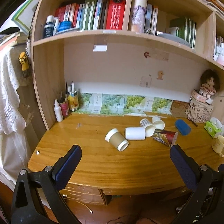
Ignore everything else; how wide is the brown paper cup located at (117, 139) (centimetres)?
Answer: 5.9cm
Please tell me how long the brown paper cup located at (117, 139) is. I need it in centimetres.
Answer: 10.3cm
